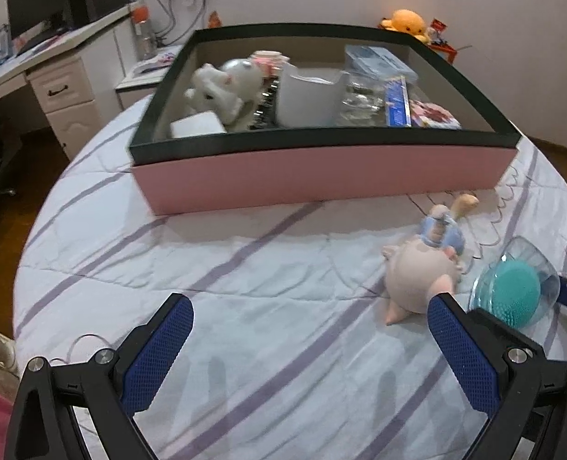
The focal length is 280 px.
Between the spot at <96, 368> and the spot at <292, 350>, what's closest to the camera?
the spot at <96, 368>
From where this photo was taken, how far away is the spot at <505, 310>?
about 11.4 centimeters
Say the depth of the spot at <280, 119>.
about 20.8 centimeters
distance from camera to the spot at <277, 112>?
about 20.7 centimeters
Estimate, in the real 3D scene, the distance from the spot at <280, 119> to the spot at <277, 112>.
about 0.6 centimeters
